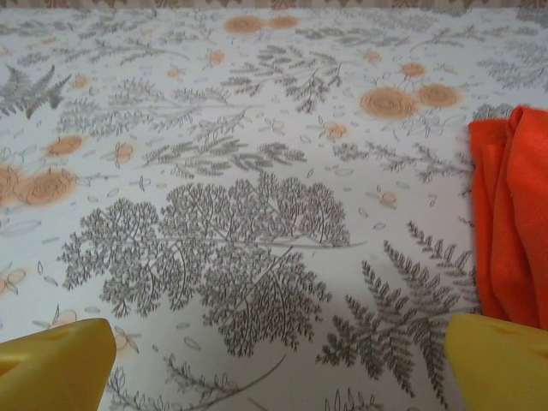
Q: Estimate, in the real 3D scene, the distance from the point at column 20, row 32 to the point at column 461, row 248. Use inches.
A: 17.6
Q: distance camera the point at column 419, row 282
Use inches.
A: 6.4
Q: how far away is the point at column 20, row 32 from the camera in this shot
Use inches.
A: 13.5
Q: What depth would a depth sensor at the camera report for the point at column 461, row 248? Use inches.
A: 6.9
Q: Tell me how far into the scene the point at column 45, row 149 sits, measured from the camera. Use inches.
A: 9.1
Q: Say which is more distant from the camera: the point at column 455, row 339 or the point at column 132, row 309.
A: point at column 132, row 309
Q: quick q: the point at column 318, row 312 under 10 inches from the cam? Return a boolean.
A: true
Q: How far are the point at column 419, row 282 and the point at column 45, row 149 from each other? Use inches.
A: 9.9
